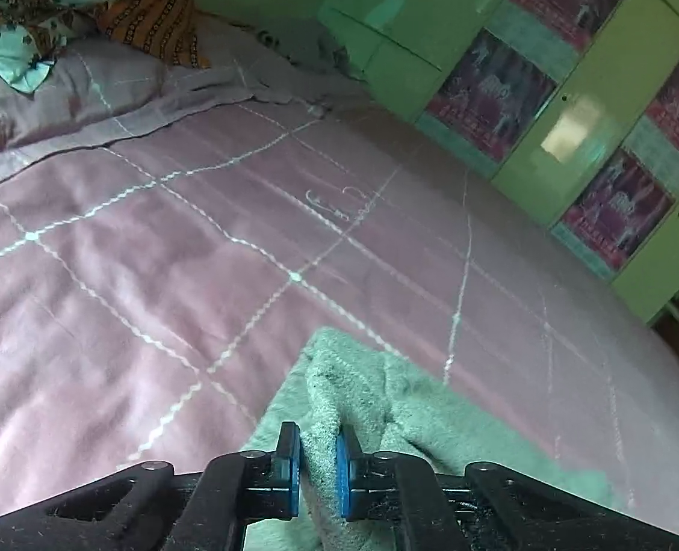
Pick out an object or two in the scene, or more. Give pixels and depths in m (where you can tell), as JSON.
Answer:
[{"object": "pink checked bedsheet", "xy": [107, 284], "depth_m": 0.254}, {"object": "grey fleece pants", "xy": [378, 410]}]

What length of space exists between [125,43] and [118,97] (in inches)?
4.58

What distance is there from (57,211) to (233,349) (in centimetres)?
16.5

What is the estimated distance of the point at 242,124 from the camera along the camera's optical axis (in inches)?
23.31

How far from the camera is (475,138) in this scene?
1.892 metres

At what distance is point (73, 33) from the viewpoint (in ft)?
1.375

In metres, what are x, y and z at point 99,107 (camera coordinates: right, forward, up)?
(-0.251, 0.414, 0.187)

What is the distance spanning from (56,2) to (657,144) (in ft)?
7.197

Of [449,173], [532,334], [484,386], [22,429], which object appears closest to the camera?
[22,429]

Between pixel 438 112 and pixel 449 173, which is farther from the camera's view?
pixel 438 112

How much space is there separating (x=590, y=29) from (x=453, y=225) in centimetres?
162.1

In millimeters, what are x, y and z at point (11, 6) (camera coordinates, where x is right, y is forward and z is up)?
(-323, 310, 288)

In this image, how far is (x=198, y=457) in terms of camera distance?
0.647 feet

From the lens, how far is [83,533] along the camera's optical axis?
58 mm

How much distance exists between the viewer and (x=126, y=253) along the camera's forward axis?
285mm

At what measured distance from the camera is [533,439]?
384 mm

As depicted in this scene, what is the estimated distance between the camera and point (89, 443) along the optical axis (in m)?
0.171

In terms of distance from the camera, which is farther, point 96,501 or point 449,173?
point 449,173
